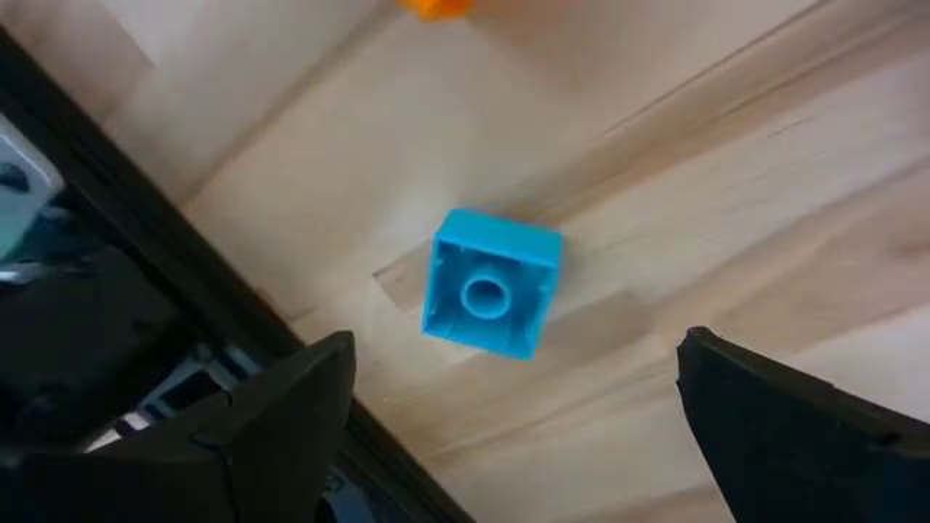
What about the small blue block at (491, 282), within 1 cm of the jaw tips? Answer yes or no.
no
